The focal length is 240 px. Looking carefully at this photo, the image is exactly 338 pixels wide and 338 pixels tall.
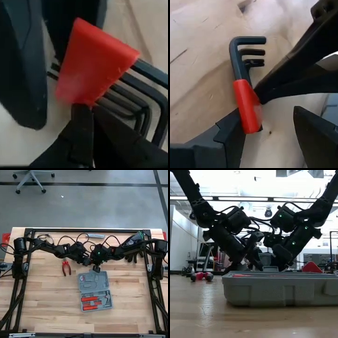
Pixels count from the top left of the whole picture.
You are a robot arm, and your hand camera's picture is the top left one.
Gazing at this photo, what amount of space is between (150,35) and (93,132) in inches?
2.67

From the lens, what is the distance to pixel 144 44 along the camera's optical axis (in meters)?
0.123

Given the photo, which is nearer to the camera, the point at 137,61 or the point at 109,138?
the point at 109,138

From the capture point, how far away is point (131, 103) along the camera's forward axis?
4.53 inches

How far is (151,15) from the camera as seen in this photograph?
5.03 inches

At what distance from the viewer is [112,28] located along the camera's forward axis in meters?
0.127

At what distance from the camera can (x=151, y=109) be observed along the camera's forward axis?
11.4 centimetres

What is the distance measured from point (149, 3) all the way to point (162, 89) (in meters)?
0.048

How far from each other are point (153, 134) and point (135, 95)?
0.063ft

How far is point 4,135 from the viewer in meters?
0.113

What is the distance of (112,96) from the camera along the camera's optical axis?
0.116 metres

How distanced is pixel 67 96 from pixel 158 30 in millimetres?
59

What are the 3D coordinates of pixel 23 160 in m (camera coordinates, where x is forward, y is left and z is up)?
(0.110, 0.028, -0.035)

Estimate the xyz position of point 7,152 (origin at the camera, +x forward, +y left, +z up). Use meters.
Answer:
(0.111, 0.036, -0.032)

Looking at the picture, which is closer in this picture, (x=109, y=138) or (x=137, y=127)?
(x=109, y=138)

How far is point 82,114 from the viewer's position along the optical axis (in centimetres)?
9.4

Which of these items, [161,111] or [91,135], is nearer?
[91,135]
